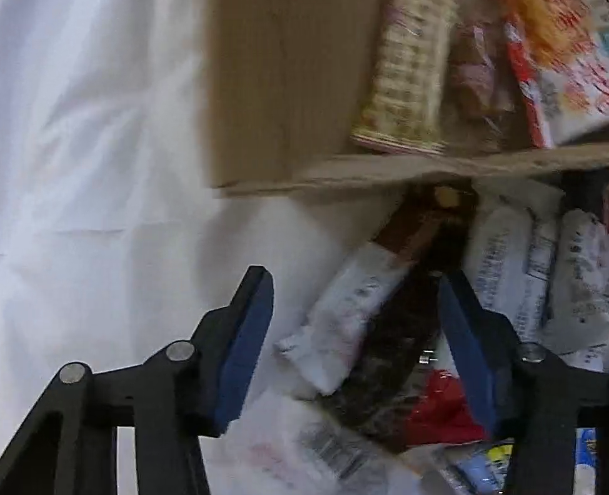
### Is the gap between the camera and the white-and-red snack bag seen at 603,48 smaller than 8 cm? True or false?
false

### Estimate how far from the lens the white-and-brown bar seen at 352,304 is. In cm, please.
I'd estimate 13.4 cm.

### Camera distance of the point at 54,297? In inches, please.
Looks like 6.2 in.

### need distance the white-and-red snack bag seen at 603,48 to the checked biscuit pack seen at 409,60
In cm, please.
Close to 8.7 cm.

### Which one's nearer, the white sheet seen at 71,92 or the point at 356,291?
The point at 356,291, it seems.

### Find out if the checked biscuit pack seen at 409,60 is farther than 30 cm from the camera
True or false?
false

